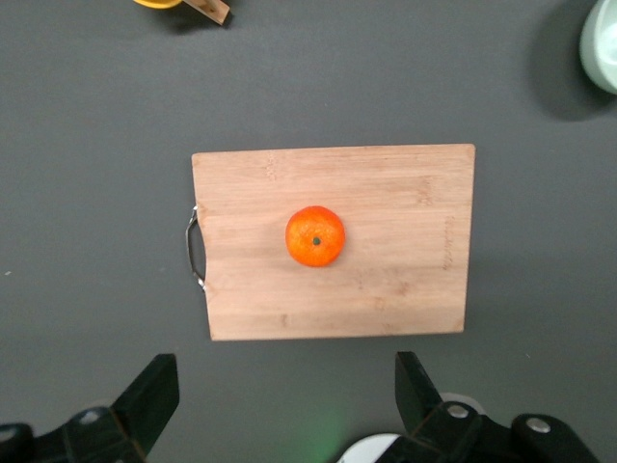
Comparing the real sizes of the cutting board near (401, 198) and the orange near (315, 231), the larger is the cutting board.
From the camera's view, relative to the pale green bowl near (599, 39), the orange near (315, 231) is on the left.
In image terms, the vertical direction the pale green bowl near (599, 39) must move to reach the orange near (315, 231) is down.
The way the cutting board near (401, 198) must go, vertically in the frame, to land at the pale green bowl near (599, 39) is up.
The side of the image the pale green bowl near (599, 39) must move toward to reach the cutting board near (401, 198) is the left.
